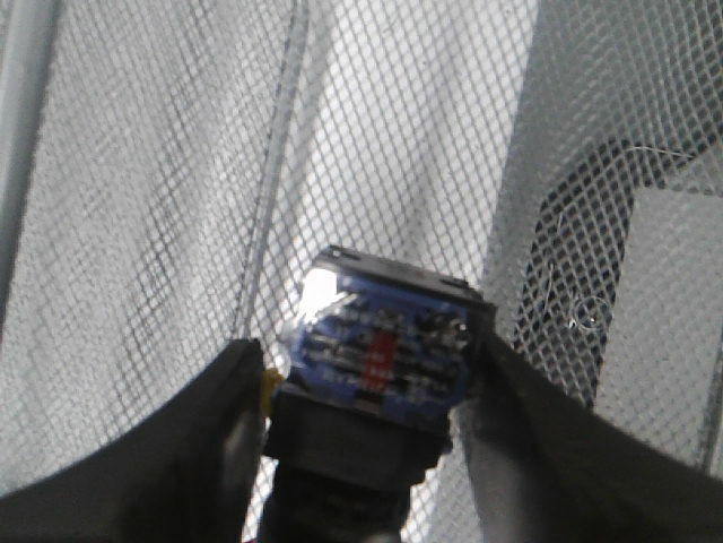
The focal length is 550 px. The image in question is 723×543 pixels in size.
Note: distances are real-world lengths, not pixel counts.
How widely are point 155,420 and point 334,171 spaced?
17.5cm

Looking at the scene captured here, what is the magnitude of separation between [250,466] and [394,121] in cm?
17.4

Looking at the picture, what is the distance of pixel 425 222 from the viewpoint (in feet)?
0.807

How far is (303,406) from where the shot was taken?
4.06 inches

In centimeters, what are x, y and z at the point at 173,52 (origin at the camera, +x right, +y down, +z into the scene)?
(-8.2, -8.4, 24.3)

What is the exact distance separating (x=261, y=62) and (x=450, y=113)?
0.282 ft

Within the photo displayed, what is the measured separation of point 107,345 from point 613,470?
0.230 metres

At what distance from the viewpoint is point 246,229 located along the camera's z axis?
0.248 meters

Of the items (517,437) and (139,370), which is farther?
(139,370)

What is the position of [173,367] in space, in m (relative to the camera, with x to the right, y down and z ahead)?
(-0.084, 0.054, 0.249)

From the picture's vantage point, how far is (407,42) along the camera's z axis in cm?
24.3

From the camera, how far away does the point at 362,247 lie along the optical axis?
24.7 centimetres

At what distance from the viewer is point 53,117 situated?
244 millimetres

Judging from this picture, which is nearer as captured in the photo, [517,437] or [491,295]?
[517,437]

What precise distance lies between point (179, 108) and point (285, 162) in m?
0.051

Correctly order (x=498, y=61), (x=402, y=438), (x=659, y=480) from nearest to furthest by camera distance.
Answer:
(x=659, y=480)
(x=402, y=438)
(x=498, y=61)

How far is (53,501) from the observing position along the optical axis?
0.206ft

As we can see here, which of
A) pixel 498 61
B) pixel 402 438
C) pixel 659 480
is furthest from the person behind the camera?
pixel 498 61

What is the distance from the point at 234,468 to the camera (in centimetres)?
9.5

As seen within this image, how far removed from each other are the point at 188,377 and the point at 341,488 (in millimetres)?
163

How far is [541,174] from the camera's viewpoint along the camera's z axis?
0.794 ft

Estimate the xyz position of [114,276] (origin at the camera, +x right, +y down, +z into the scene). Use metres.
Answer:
(-0.109, 0.013, 0.246)
